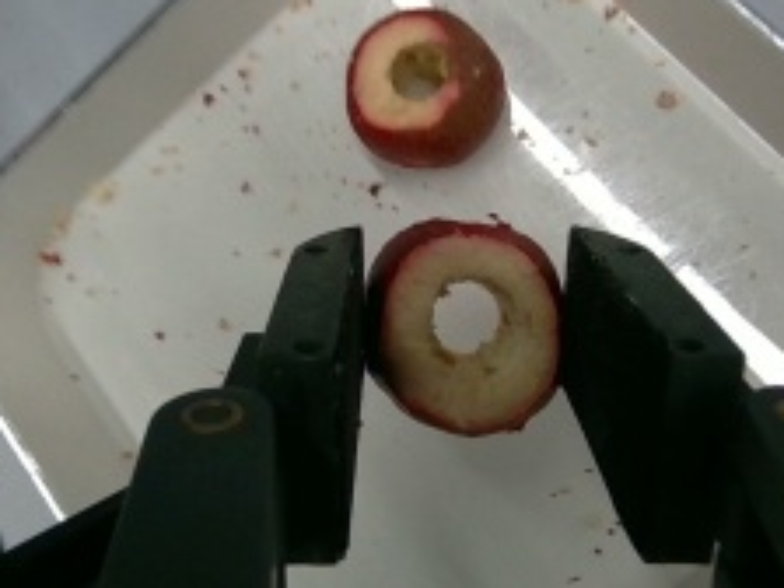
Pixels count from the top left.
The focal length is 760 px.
Out of the red cored fruit slice at (432, 383) and the tray at (712, 222), the one further from the camera is the tray.
The physical width of the red cored fruit slice at (432, 383) comes out to 2.1 centimeters.
